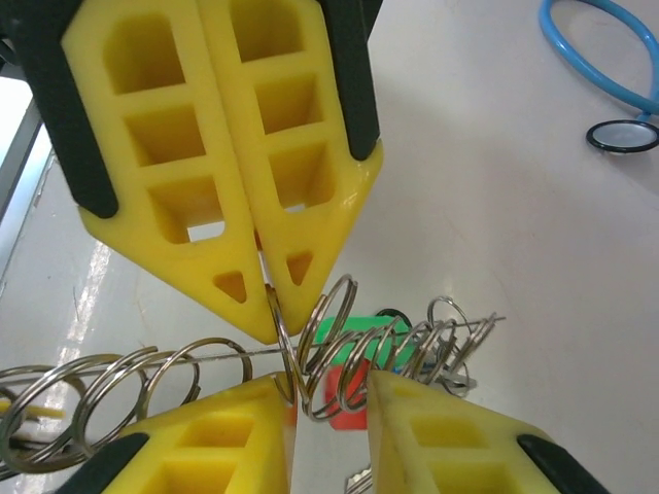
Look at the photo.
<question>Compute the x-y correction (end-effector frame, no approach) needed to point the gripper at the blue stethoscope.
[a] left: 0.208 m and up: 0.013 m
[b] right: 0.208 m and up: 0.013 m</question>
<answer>[b]</answer>
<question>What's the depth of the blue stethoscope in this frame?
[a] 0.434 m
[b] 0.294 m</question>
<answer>[b]</answer>
